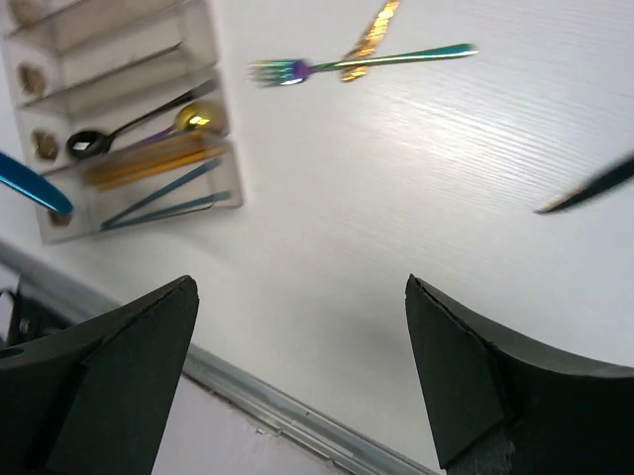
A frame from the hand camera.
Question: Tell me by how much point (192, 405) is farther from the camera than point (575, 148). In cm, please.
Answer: 14.4 centimeters.

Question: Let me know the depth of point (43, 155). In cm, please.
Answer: About 45.4 centimeters from the camera.

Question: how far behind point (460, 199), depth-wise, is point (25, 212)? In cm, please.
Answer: By about 17.3 centimeters.

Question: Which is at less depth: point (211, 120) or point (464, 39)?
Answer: It looks like point (464, 39) is nearer.

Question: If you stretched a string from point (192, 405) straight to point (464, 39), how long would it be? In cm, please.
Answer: Looks like 49.2 centimeters.

